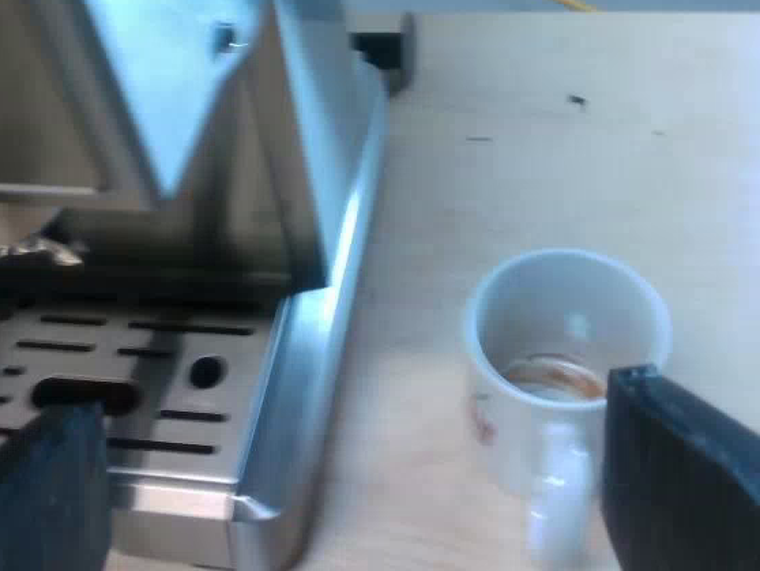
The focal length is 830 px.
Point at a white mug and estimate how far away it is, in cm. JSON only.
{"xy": [559, 318], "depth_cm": 39.6}
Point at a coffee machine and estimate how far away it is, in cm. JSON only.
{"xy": [135, 94], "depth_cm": 21.0}
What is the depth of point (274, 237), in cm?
41.1
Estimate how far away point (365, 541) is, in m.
0.396
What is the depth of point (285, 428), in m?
0.379
